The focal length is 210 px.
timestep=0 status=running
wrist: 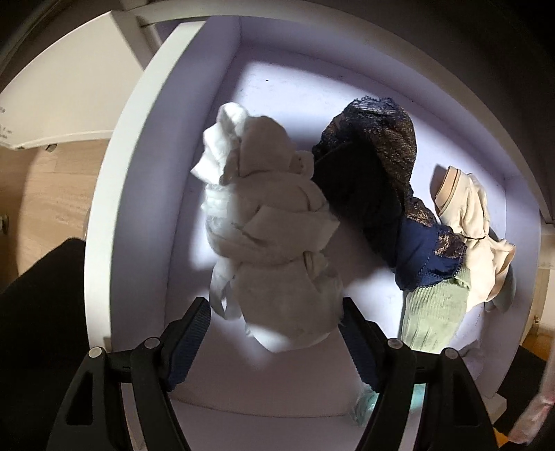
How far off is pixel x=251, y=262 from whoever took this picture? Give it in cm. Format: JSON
{"result_cm": 8.7}

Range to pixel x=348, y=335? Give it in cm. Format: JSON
{"result_cm": 8.7}

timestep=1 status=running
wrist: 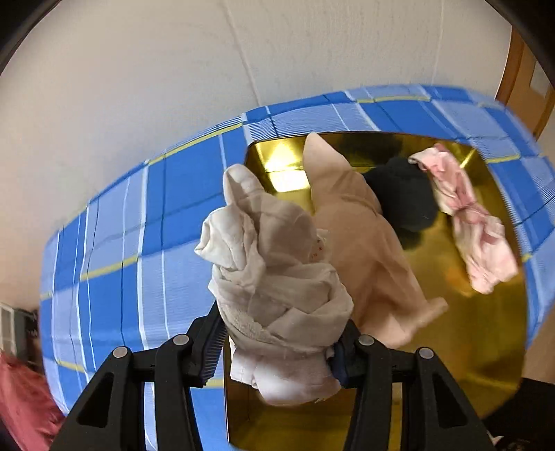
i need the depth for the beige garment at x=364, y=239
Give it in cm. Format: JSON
{"result_cm": 13.9}

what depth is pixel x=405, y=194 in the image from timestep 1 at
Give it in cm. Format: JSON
{"result_cm": 16.0}

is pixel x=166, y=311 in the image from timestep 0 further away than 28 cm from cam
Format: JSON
{"result": false}

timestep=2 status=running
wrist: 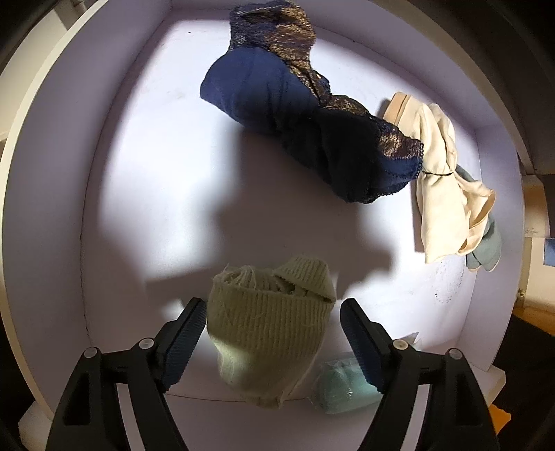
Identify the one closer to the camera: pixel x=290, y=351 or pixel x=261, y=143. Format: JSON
{"result": "pixel x=290, y=351"}

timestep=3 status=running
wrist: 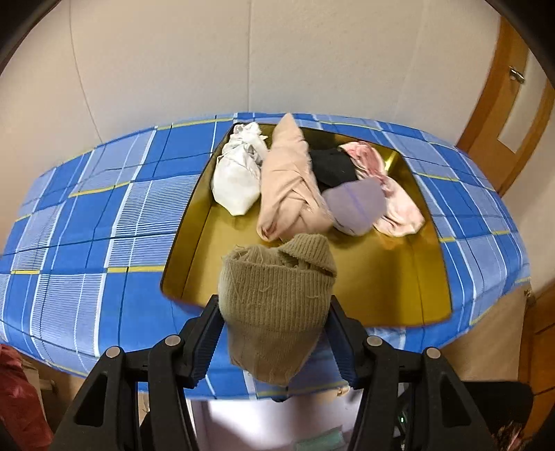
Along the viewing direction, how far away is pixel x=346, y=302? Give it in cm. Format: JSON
{"result_cm": 21.3}

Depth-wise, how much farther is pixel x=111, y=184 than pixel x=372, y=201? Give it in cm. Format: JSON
{"result_cm": 4.3}

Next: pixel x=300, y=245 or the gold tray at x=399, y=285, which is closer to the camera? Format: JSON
{"result": "pixel x=300, y=245"}

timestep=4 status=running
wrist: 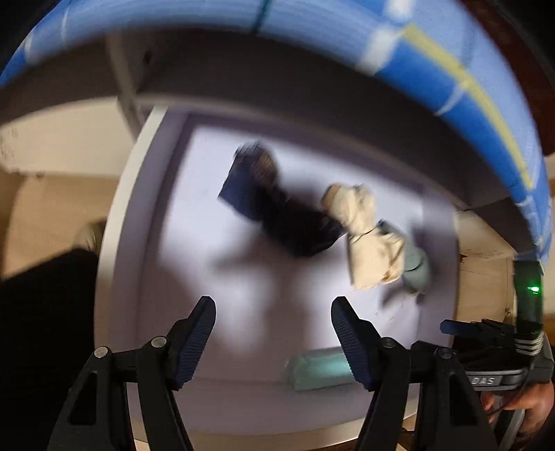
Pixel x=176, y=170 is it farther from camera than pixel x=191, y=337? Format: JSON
{"result": true}

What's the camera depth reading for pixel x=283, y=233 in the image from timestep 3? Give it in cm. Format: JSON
{"result_cm": 21.6}

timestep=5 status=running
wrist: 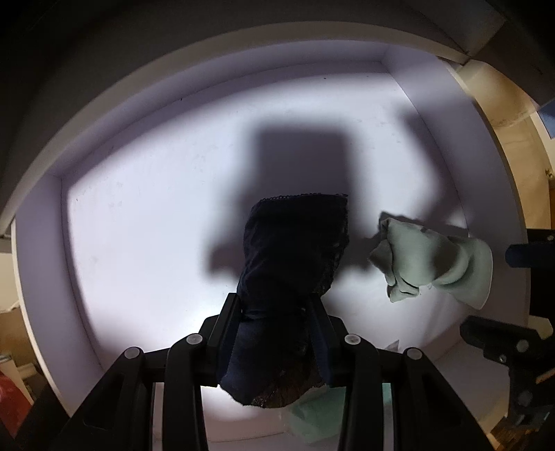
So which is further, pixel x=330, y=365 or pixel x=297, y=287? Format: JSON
{"result": "pixel x=297, y=287"}

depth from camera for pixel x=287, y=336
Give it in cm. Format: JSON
{"result_cm": 10.0}

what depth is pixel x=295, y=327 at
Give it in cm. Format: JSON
{"result_cm": 10.3}

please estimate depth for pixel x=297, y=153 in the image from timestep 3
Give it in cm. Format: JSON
{"result_cm": 24.1}

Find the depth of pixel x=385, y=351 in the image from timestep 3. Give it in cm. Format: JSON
{"result_cm": 6.5}

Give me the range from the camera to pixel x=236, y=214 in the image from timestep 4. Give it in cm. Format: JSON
{"result_cm": 24.2}

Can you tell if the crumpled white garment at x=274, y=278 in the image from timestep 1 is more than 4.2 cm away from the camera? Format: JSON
{"result": true}

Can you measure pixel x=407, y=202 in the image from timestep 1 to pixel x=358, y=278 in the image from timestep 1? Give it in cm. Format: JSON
{"result_cm": 9.2}

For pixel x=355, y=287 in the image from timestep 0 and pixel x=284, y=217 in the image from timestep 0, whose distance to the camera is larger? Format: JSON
{"result": "pixel x=355, y=287 in the image from timestep 0"}

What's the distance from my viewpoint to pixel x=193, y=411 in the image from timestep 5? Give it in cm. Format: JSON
{"result_cm": 4.0}

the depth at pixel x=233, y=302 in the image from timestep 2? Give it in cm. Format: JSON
{"result_cm": 9.1}

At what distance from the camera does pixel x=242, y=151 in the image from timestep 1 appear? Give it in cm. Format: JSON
{"result_cm": 27.0}

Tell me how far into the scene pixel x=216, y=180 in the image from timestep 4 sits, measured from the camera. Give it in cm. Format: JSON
{"result_cm": 24.6}

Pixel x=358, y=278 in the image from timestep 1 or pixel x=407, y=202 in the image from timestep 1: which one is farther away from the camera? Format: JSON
{"result": "pixel x=407, y=202 in the image from timestep 1"}

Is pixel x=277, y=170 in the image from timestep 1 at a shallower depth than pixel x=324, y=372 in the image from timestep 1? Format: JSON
{"result": false}

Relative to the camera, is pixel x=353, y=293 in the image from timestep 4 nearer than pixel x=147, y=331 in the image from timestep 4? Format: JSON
{"result": false}

